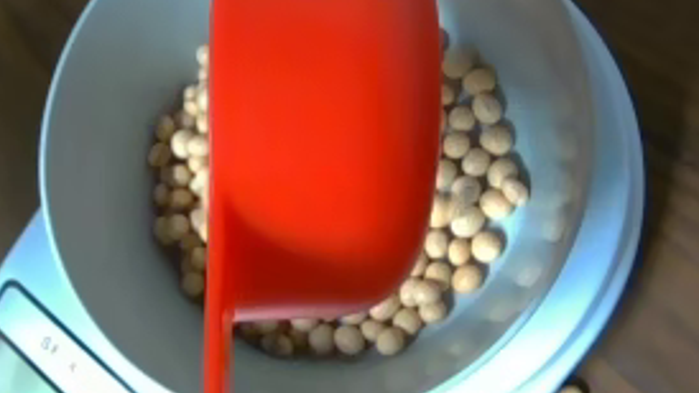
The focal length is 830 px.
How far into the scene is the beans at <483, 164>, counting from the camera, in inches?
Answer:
About 7.9 in
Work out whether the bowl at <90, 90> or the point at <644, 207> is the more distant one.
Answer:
The point at <644, 207>
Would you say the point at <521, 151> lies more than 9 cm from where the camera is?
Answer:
Yes
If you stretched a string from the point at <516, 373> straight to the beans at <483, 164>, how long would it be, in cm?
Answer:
About 5.0 cm
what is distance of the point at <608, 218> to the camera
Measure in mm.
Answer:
About 204 mm
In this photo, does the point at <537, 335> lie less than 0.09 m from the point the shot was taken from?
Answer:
No
